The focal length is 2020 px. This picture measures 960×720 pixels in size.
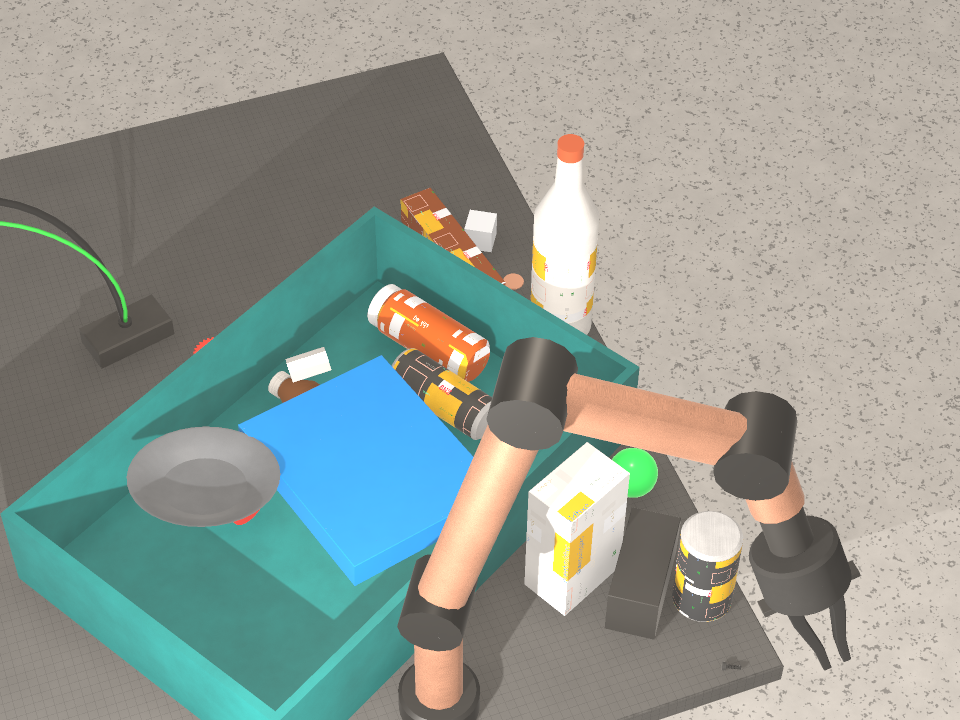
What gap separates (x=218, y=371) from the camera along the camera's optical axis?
2.330 m

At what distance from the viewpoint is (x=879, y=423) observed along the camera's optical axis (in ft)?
11.701

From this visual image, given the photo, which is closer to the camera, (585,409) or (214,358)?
(585,409)

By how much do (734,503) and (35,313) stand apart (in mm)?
1407

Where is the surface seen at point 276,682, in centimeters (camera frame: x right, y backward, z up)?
(-21.6, -214.5, -34.3)

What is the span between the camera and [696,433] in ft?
5.672

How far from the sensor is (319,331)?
2470 millimetres

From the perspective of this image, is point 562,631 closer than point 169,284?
Yes

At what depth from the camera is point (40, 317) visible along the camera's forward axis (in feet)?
8.153

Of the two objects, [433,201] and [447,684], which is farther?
[433,201]

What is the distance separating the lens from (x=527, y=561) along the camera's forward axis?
2195 millimetres

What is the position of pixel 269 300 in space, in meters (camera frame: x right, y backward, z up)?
(-0.245, -2.344, 0.069)

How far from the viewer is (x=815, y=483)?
347.8cm

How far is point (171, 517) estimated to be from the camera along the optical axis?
2141 millimetres

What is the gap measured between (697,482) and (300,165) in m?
1.120

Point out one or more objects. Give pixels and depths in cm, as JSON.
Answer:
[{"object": "jar", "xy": [428, 331], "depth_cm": 239.7}, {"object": "can", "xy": [707, 566], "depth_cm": 211.9}]

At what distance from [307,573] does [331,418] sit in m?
0.176

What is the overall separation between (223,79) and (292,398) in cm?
198.4
